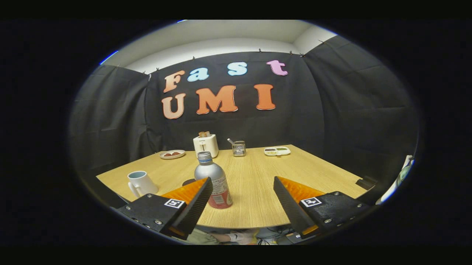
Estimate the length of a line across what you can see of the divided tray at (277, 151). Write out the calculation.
Actual size: about 16.6 cm
Opposite edges: (263, 151), (290, 151)
Size in pixels = 290 - 263 = 27 px
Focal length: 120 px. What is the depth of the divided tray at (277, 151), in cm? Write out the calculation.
Distance = focal length * actual size / size in pixels = 120 * 16.6 / 27 = 73.8 cm
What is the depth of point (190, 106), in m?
0.96
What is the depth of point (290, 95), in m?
0.88
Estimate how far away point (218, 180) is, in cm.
22.4
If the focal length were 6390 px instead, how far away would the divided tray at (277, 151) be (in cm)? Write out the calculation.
Distance = focal length * actual size / size in pixels = 6390 * 16.6 / 27 = 3928.7 cm
